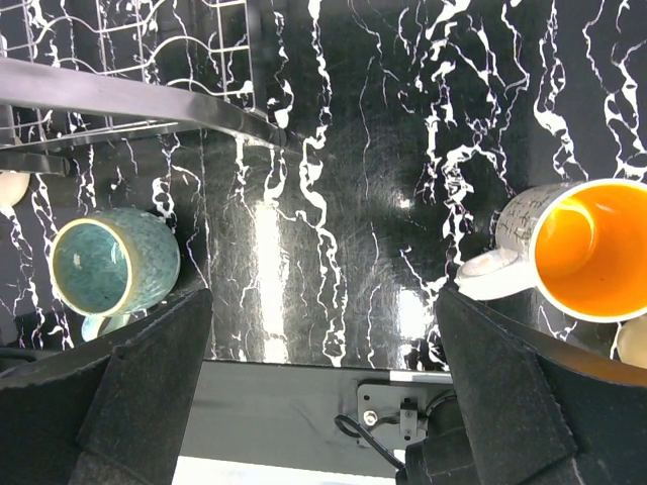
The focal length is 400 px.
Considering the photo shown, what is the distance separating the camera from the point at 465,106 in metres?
0.35

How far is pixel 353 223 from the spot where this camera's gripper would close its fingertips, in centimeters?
24.5

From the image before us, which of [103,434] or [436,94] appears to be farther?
[436,94]

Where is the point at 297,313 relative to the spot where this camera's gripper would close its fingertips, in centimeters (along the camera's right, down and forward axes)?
(-2.9, 5.0, 26.5)

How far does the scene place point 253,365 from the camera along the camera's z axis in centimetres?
43.1

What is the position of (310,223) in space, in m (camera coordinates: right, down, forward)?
(-0.017, -0.023, 0.399)

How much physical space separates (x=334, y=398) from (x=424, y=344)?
0.366 ft

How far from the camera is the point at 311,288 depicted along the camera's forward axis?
40.7 centimetres

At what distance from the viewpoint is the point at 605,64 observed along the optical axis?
1.072ft

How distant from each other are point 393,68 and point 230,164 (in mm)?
185

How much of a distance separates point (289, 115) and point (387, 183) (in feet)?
0.39

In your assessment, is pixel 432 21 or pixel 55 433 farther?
pixel 432 21

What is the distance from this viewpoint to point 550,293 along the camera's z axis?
0.838 feet

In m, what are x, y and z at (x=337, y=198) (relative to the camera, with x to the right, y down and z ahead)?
(0.009, -0.047, 0.389)

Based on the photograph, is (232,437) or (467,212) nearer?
(467,212)

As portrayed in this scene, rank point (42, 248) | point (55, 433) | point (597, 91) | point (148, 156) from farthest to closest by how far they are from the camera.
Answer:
point (42, 248)
point (148, 156)
point (597, 91)
point (55, 433)

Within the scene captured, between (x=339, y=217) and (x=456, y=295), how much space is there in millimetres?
266

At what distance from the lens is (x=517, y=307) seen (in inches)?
14.41

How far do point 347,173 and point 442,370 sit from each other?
8.46 inches

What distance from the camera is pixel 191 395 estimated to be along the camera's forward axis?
130 millimetres

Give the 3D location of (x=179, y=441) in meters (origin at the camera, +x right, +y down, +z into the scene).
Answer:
(-0.045, 0.059, 0.118)

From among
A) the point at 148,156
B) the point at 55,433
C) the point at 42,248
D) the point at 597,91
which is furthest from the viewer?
the point at 42,248

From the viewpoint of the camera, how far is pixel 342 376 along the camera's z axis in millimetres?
410

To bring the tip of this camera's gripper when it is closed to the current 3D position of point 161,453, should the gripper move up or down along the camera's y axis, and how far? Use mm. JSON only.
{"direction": "down", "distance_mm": 36}

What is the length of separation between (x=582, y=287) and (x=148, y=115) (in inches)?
12.84

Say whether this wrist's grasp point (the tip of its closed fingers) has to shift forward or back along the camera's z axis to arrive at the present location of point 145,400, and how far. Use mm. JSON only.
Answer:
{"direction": "back", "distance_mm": 53}

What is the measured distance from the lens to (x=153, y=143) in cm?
42.5
